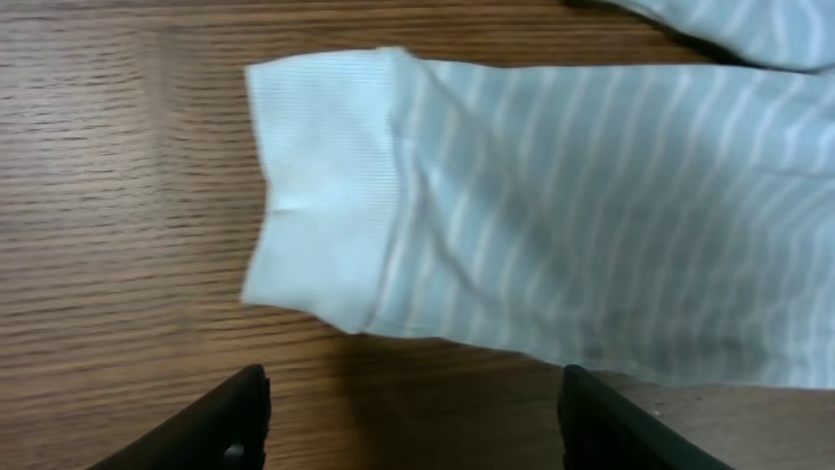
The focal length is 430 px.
Along its longest axis, the ribbed hem measures 6.5 centimetres.
The real-world width of the ribbed hem is close to 3.3 centimetres.
Of the ribbed hem and the garment, the one nearer the lens is the ribbed hem.
